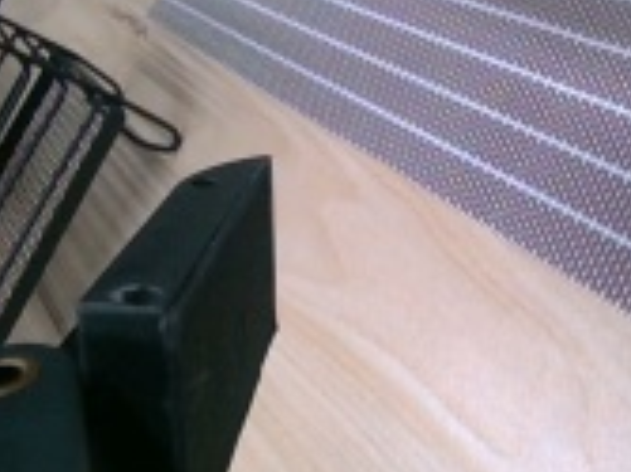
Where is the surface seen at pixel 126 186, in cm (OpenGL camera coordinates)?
(-7.4, 2.0, -33.7)

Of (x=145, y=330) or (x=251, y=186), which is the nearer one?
(x=145, y=330)

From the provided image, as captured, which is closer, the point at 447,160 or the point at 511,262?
the point at 511,262

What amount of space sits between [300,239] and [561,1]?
102 mm

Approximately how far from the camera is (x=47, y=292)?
0.361m

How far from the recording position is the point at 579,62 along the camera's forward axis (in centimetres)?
18.8

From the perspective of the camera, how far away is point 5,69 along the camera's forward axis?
46.0 centimetres

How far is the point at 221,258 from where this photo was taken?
0.083 metres

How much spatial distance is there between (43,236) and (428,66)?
0.500ft

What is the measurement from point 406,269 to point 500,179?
0.035 metres

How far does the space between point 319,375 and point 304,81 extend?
0.097 m

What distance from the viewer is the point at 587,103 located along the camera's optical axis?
0.602 ft

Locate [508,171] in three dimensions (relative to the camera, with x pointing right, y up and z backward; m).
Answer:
(0.047, 0.016, -0.196)

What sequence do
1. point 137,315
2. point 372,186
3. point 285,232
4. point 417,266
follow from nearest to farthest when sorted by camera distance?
1. point 137,315
2. point 417,266
3. point 372,186
4. point 285,232

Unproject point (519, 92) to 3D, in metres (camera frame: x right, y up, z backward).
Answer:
(0.051, 0.036, -0.199)

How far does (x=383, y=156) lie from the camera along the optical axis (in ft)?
0.758

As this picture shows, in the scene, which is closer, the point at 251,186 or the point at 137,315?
the point at 137,315

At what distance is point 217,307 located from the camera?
3.24 inches

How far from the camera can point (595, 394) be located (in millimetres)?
166

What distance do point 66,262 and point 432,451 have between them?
21.1cm

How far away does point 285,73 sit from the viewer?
278 mm

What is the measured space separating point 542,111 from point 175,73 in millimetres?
184

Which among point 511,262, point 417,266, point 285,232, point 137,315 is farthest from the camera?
point 285,232
